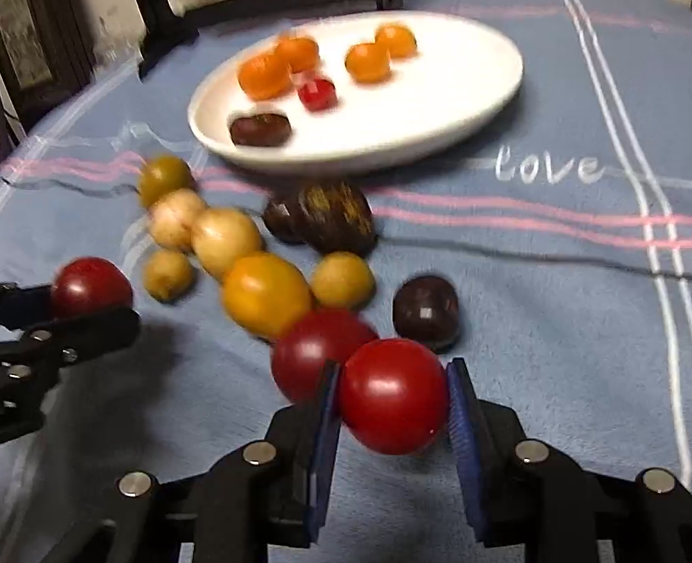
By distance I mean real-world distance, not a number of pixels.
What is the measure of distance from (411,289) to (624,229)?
11.9 cm

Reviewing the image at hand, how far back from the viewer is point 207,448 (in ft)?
0.542

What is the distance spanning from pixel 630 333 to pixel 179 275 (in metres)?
0.221

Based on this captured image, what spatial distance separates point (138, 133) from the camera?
342 millimetres

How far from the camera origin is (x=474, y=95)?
276 mm

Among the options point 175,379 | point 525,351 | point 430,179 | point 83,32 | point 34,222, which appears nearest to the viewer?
point 525,351

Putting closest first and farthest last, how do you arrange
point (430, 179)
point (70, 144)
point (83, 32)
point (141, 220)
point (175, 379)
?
1. point (175, 379)
2. point (430, 179)
3. point (141, 220)
4. point (70, 144)
5. point (83, 32)

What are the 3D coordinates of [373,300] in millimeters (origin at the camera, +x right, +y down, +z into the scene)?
(13, 9, 197)

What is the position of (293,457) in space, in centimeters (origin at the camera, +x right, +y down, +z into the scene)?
(-1.1, 3.6, 8.1)

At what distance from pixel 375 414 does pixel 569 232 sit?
14.7cm

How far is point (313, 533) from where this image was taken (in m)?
0.068

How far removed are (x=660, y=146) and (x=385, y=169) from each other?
18.4cm

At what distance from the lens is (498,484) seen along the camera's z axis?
70 millimetres

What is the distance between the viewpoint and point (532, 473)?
0.068 metres

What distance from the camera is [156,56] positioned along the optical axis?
0.512 meters

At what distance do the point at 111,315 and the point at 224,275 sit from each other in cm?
6.9

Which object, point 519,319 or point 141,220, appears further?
point 141,220

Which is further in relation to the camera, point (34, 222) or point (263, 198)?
point (34, 222)

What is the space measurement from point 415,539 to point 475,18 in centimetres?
46.5

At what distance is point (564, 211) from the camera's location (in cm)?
20.1

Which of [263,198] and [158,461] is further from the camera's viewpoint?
[263,198]

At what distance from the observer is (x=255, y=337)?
198 millimetres

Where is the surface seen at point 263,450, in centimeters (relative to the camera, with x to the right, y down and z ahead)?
(-1.7, 3.4, 8.1)
